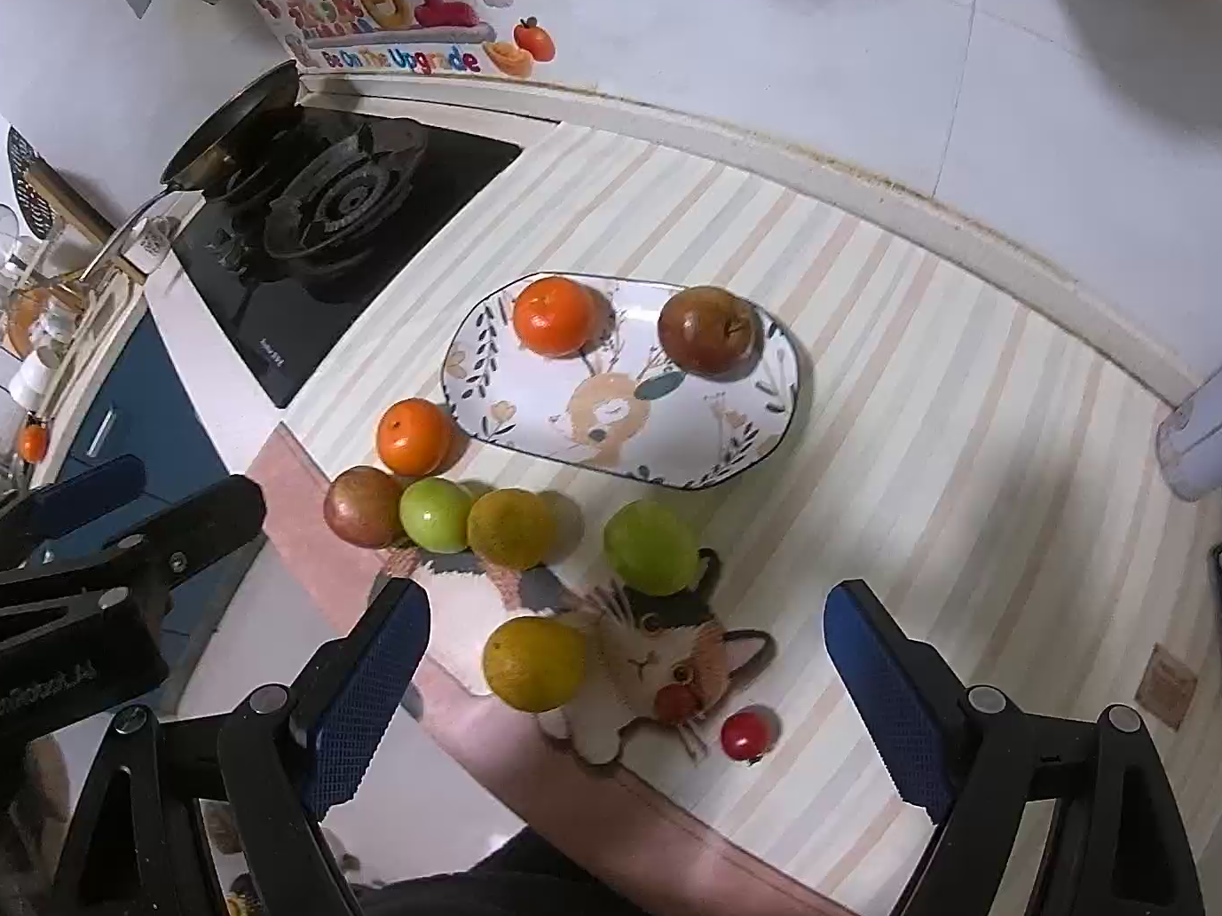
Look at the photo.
**Question:** If a reach ended at the yellow citrus fruit seen at [512, 523] instead of the dark red apple seen at [705, 322], which way must the arm go to fix it, right or left? Return JSON.
**Answer:** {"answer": "right"}

**Question:** In pixel coordinates, is x of the dark red apple seen at [705, 322] minus x of the yellow citrus fruit seen at [512, 523] negative or positive? Return JSON.
**Answer:** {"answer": "positive"}

